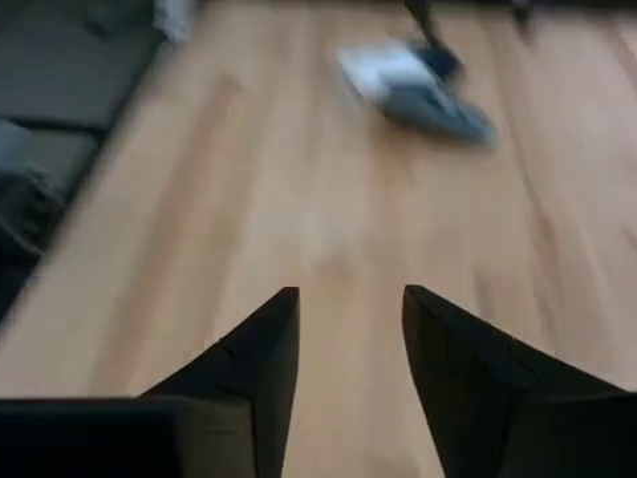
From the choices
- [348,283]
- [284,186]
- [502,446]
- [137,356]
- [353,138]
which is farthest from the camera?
[353,138]

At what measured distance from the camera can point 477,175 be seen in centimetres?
37.8

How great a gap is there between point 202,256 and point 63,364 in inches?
4.43

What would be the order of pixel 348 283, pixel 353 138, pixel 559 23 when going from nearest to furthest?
pixel 348 283
pixel 353 138
pixel 559 23

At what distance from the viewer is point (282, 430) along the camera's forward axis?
8.1cm

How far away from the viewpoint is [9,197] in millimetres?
286

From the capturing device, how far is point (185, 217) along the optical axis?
347 millimetres

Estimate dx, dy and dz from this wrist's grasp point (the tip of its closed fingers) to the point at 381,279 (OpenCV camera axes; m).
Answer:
(0.035, 0.012, 0.205)

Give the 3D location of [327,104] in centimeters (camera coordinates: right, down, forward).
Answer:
(0.9, -13.7, 43.8)

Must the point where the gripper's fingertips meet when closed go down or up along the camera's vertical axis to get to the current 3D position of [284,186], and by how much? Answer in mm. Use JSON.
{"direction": "up", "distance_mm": 62}

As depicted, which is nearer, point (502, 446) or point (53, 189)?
point (502, 446)

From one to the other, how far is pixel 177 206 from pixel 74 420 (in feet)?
1.10

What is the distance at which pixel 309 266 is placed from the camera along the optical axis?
1.052 ft

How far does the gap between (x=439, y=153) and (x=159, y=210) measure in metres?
0.25

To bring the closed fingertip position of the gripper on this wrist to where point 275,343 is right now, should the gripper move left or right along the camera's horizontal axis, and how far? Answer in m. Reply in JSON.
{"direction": "left", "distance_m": 0.018}

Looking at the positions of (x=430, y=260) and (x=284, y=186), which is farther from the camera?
(x=284, y=186)

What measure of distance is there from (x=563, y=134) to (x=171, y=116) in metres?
0.38

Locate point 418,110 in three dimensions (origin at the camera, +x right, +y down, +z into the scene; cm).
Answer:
(8.7, -11.2, 37.8)

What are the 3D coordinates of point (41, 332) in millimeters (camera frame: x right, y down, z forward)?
(-184, 62, 286)

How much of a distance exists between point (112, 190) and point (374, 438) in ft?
0.93

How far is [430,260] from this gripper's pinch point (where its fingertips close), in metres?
0.23

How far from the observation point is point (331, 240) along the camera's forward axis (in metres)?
0.33

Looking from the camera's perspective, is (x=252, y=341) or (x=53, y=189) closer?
(x=252, y=341)

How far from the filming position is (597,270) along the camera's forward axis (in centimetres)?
32.1

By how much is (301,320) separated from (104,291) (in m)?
0.14

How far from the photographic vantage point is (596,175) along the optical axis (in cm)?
38.0

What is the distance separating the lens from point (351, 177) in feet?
1.23
